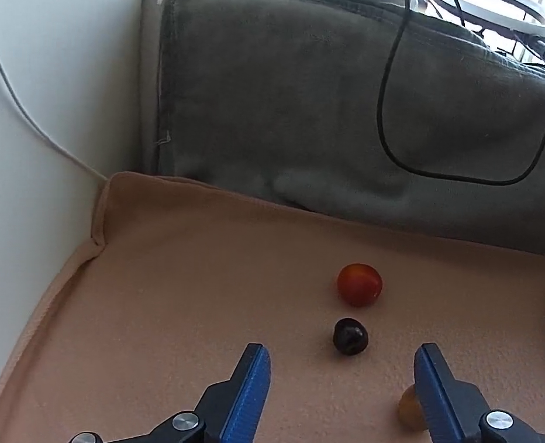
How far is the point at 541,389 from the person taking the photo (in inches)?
7.62

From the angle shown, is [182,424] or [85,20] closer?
[182,424]

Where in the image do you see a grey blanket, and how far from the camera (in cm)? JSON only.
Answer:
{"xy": [290, 103], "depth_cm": 28.6}

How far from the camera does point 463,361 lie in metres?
0.22

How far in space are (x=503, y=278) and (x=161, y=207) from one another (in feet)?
1.06

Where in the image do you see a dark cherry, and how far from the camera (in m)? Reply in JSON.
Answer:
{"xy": [351, 336], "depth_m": 0.215}

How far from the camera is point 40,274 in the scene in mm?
213

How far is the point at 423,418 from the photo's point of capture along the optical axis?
170 millimetres

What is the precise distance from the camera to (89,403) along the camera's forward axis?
0.17 m

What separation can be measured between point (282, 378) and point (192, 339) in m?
0.06

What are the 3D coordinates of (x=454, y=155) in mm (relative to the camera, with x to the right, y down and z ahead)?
(149, -59, 271)

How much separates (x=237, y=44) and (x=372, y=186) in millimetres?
169

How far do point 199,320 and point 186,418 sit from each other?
157mm

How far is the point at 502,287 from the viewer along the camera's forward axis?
0.28m

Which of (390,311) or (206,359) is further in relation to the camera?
(390,311)

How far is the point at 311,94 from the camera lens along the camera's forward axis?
27.7 cm

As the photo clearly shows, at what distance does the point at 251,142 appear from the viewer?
31.4 centimetres

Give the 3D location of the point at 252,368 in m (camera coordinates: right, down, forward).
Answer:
(-0.008, 0.045, 0.106)

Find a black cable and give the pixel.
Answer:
(390, 64)

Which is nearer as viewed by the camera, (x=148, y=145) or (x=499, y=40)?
(x=148, y=145)
